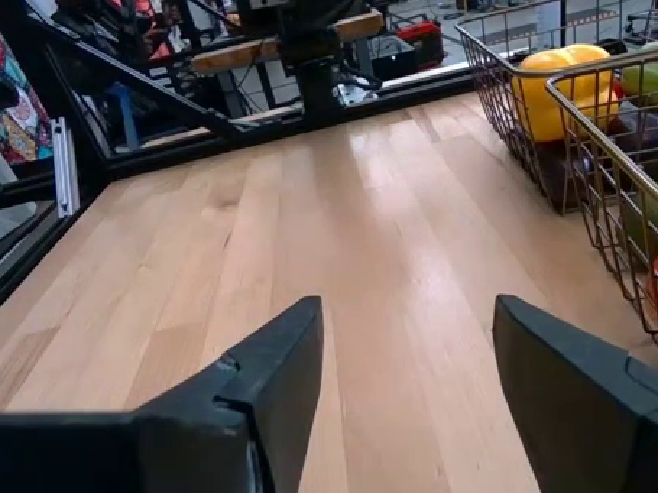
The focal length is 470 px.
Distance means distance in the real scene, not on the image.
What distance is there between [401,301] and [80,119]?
0.613 m

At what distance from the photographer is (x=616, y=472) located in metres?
0.061

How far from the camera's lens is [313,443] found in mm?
243

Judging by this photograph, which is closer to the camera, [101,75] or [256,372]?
[256,372]

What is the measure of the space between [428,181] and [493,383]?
0.244 meters

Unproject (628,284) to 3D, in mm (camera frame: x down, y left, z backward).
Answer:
(23, -183, -275)

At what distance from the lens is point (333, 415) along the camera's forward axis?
254 mm

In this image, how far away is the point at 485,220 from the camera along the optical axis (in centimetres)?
36.8

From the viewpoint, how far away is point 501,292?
297 mm

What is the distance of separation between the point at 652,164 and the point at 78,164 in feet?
2.425

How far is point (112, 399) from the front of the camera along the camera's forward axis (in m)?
0.306

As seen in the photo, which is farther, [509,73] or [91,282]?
[91,282]

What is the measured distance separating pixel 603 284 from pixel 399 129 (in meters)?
0.358

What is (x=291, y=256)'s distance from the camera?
39.7 cm

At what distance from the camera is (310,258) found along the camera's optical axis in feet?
1.271

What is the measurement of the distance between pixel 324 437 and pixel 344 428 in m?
0.011

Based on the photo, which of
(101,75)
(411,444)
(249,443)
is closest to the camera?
(249,443)

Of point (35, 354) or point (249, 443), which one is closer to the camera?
point (249, 443)

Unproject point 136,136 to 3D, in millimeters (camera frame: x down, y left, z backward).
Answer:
(-188, 326, -824)

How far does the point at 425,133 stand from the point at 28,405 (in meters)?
0.458

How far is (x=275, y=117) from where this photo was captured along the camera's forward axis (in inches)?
29.00

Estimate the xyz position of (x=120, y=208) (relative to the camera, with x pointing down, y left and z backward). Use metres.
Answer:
(-0.046, 0.253, -0.593)

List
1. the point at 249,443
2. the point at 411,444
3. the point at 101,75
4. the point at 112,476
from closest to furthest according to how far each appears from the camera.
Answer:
1. the point at 112,476
2. the point at 249,443
3. the point at 411,444
4. the point at 101,75
